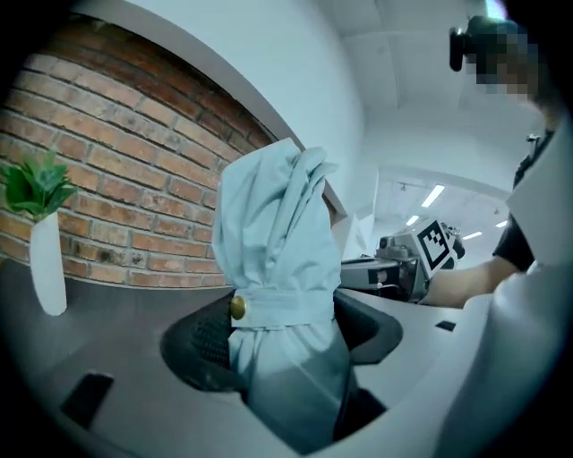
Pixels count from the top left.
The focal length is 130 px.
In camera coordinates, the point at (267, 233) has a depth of 8 cm.
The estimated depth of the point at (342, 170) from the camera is 98 cm.
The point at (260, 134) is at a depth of 50 cm.
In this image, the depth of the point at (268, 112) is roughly 38 cm.
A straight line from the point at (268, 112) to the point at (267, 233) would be 50 cm long.
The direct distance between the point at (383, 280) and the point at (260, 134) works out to 62 cm.
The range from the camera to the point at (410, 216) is 375 cm.
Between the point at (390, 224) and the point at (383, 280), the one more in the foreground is the point at (383, 280).
